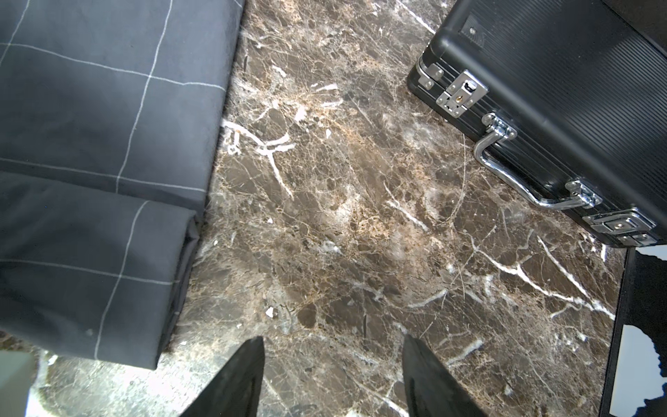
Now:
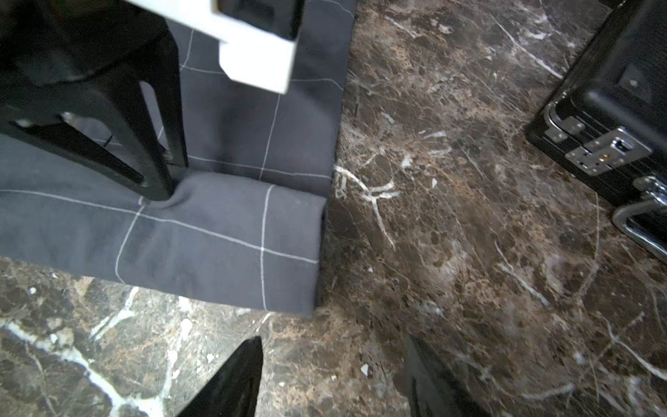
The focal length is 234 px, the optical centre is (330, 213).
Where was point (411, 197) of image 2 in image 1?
[307, 148]
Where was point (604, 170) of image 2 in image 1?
[463, 111]
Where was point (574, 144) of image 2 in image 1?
[440, 90]
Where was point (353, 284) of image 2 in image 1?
[253, 236]
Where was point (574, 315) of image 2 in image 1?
[447, 235]
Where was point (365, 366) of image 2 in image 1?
[270, 309]
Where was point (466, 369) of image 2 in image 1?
[362, 294]
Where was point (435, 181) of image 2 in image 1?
[328, 132]
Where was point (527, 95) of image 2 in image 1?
[409, 50]
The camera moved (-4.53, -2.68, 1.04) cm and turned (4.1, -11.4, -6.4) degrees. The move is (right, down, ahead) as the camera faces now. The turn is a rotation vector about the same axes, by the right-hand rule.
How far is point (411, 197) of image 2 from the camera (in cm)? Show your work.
Same point in image 1: (307, 148)
Lens distortion: small
Corrected for the turn = (307, 148) rotated by (-4.1, 11.4, 6.4) degrees = (360, 166)
Disparity in x = 360 - 411 = -51 px
Pixels from centre = 360 - 330 = 30 px
Depth = (focal length * move right - pixels from centre * move ahead) / disparity = (234 * (-4.53) - 30 * 1.04) / (-51) = (-1060.02 - 31.2) / (-51) = -1091.22 / (-51) = 21.4 cm
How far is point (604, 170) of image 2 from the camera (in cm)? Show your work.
Same point in image 1: (463, 111)
Lens distortion: small, but non-square pixels can throw off triangulation
Depth ≈ 19.4 cm
